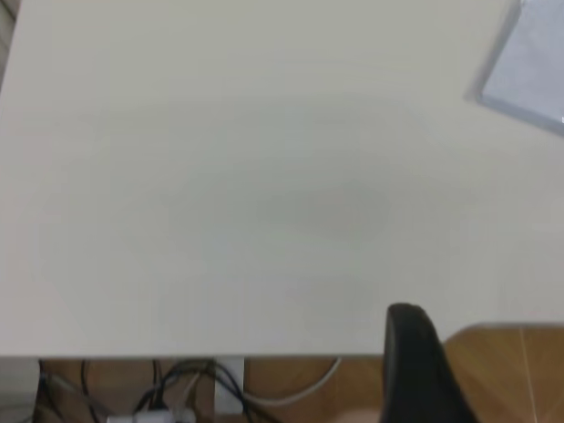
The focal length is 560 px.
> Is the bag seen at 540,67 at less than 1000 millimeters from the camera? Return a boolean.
true
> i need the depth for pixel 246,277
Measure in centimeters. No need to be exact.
48 centimeters
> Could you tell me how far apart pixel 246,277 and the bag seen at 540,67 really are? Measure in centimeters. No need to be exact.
34 centimeters
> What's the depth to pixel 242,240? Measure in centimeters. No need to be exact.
49 centimeters
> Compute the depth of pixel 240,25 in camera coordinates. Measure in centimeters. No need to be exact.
57 centimeters
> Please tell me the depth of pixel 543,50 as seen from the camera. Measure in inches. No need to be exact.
21 inches
